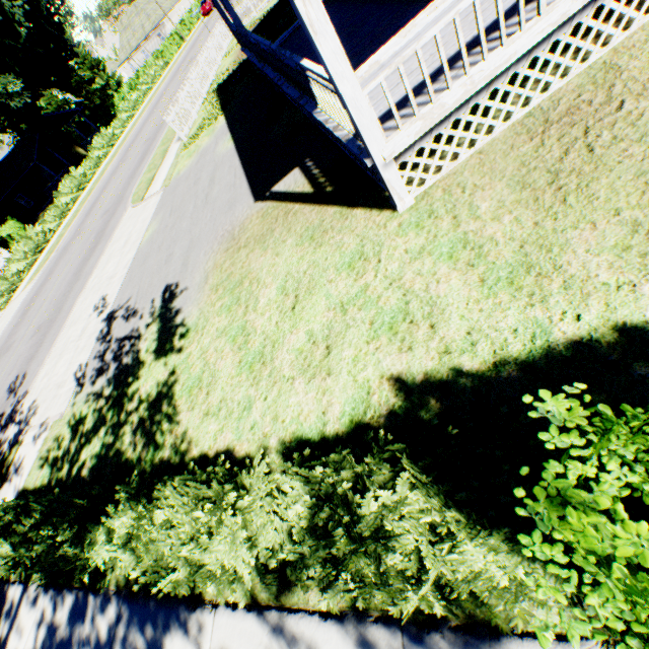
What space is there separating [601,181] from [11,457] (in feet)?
45.1

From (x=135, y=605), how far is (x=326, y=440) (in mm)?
3388

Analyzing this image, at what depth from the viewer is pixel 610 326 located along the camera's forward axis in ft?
9.96

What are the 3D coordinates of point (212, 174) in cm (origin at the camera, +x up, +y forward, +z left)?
(532, 1155, 399)

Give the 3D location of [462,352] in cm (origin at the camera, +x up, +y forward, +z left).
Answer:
(-32, 367, -156)

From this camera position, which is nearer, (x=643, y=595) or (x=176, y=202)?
(x=643, y=595)

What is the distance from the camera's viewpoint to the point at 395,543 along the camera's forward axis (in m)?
2.34

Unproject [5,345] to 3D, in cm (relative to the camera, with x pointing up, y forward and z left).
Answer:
(-103, 1606, 1579)

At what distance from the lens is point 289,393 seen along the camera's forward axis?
15.6 ft

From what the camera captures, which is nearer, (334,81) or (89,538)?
(334,81)

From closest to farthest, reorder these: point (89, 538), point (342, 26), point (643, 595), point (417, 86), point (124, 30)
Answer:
1. point (643, 595)
2. point (89, 538)
3. point (417, 86)
4. point (342, 26)
5. point (124, 30)

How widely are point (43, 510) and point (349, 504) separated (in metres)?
5.62

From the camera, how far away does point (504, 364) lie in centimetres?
337

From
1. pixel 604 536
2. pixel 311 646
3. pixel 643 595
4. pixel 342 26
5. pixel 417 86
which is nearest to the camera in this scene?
pixel 643 595

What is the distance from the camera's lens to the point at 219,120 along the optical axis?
48.6ft

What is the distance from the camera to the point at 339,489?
301 cm

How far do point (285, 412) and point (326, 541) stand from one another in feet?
6.64

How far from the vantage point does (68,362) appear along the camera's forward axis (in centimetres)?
1009

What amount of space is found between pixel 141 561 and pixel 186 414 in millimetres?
2151

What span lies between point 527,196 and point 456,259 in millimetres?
1179

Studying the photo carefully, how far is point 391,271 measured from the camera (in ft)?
15.8

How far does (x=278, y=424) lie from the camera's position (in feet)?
15.0

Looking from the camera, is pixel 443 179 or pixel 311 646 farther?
pixel 443 179
